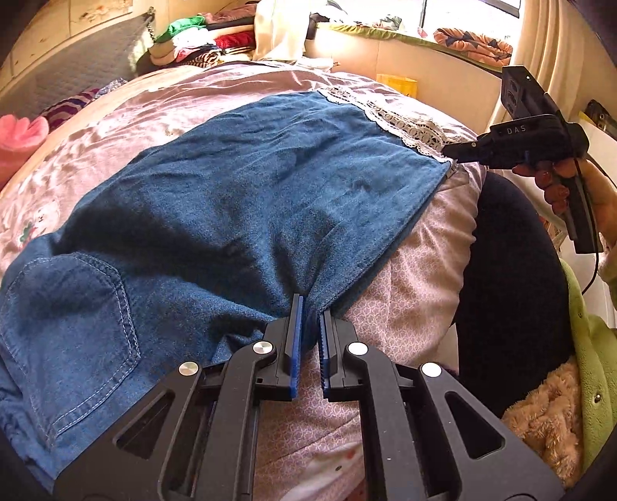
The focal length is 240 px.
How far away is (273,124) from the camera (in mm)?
197

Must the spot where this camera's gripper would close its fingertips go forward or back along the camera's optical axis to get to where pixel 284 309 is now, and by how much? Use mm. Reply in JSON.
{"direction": "back", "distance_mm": 21}

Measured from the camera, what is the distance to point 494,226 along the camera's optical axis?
19.0cm

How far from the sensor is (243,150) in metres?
0.17

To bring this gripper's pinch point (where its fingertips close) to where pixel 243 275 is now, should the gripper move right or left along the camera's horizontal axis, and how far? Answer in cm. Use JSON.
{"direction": "left", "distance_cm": 3.2}

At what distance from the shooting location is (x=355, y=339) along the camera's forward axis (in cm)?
8.5

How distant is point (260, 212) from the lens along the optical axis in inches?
5.45

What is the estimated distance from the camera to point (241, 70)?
48.5 cm

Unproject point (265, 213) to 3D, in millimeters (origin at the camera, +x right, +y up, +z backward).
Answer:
(-25, 19, -139)

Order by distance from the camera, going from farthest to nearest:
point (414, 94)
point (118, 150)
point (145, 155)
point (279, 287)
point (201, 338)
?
point (414, 94)
point (118, 150)
point (145, 155)
point (279, 287)
point (201, 338)

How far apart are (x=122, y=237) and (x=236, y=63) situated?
2.303ft

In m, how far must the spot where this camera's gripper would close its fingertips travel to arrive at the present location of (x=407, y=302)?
0.06

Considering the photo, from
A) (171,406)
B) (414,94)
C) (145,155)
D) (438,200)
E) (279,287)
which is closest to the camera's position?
(171,406)

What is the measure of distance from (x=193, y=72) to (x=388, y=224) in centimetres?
103.1

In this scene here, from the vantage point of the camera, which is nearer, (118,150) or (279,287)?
(279,287)

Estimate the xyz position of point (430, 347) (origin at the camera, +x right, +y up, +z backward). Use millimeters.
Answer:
(82, -67, -132)

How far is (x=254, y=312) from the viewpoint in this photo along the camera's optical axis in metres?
0.11

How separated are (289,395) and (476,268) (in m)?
0.20

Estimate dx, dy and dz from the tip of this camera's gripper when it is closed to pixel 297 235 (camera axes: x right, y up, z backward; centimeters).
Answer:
(-0.6, 4.1, -0.4)

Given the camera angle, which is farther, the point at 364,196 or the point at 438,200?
the point at 438,200

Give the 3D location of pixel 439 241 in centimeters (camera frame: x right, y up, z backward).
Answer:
(10.4, 0.4, -16.8)

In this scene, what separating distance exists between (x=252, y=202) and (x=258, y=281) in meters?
0.05

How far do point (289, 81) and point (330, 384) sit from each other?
0.44 metres

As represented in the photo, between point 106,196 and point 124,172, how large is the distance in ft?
0.09

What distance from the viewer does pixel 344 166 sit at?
17.9 cm

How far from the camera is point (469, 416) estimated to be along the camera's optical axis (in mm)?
42
